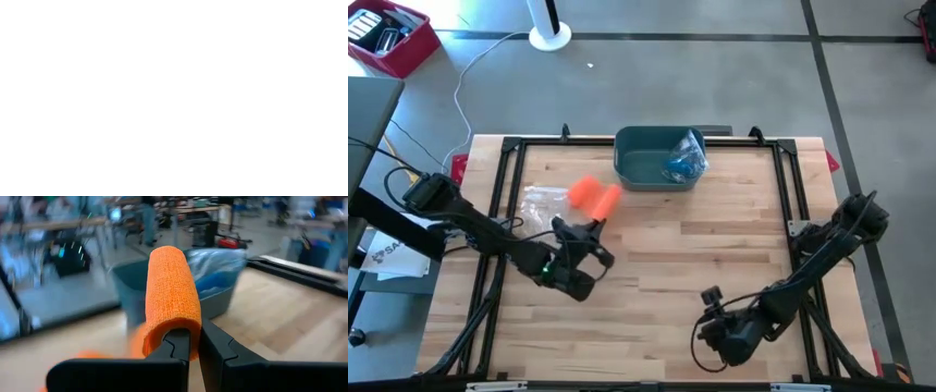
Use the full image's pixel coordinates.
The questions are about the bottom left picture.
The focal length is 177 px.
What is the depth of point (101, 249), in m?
3.441
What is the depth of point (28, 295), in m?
2.300
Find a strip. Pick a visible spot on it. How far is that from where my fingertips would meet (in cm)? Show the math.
Where the fingertips would meet: at (191, 326), depth ≈ 11.0 cm
Strip: at (169, 284), depth ≈ 11.0 cm
Forward = object depth - fingertip depth = 11.0 - 11.0 = 0.0 cm
Right of the fingertips ≈ -1.3 cm
Down from the fingertips ≈ -2.6 cm
Distance = √(forward² + right² + down²) = √(0.0² + (-1.3)² + (-2.6)²) = 2.9 cm
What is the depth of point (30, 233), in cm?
266.5
